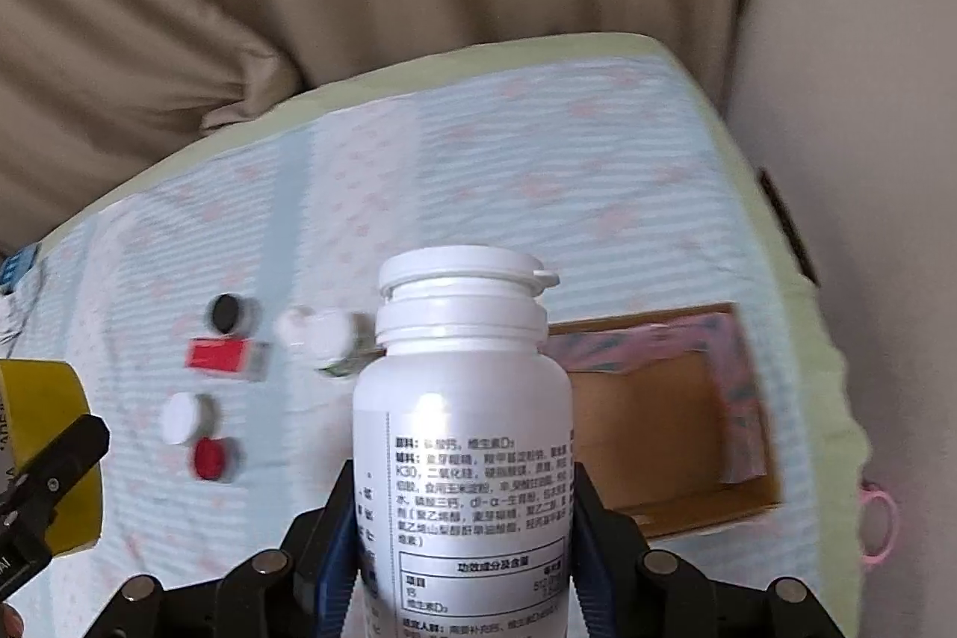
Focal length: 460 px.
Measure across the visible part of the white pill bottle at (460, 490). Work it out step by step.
True span ≈ 4.6 cm
Opposite edges: (355, 492), (572, 488)
Span in the image = √((572 − 355)² + (492 − 488)²) = 217 px
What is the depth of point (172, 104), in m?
0.680
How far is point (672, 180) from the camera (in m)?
0.472
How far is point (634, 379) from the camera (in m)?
0.412
